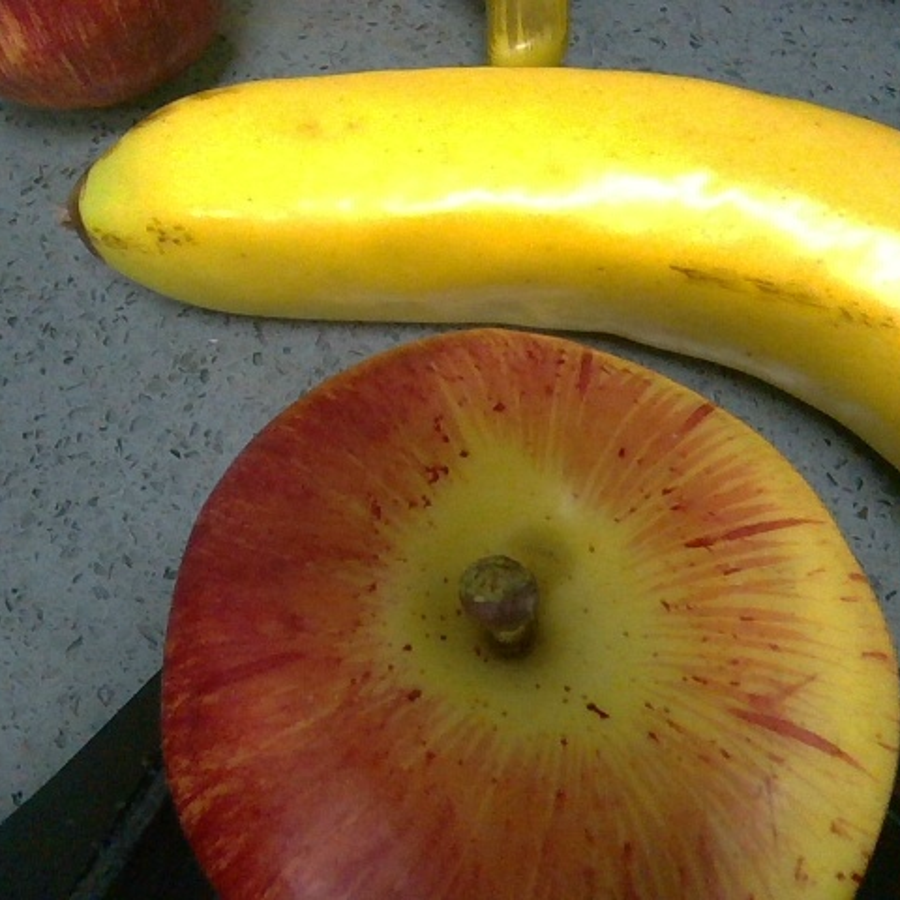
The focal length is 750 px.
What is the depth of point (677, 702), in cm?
6.2
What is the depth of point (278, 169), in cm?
11.9
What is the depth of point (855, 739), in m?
0.06
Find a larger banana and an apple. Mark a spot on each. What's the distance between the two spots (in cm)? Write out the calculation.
Larger banana: pixel (570, 207), depth ~ 11.1 cm
Apple: pixel (531, 638), depth ~ 6.7 cm
Difference in the image plane ~ 5.5 cm
Depth difference = 11.1 - 6.7 = 4.4 cm
Total distance = sqrt(difference in the image plane**2 + depth difference**2) = sqrt(5.5**2 + 4.4**2) = 7.0 cm
